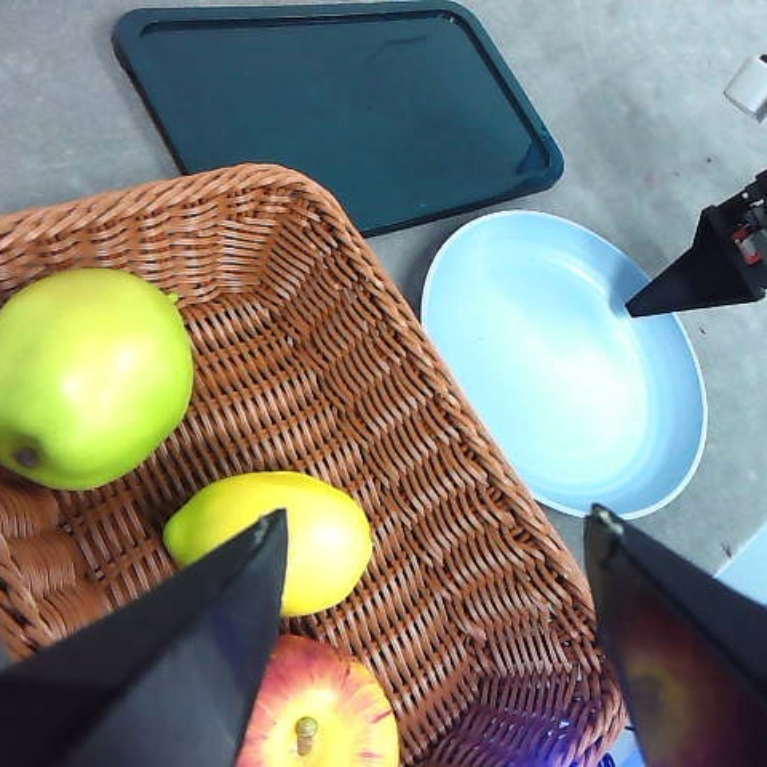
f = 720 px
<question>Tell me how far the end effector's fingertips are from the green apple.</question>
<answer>I'd put it at 16.7 centimetres.</answer>
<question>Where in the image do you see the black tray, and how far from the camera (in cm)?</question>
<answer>(x=339, y=96), 46.4 centimetres</answer>
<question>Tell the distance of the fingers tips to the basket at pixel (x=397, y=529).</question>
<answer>22.2 centimetres in a straight line.</answer>
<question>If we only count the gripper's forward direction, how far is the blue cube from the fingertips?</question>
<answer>I can't answer that: there isn't a blue cube in the photo.</answer>
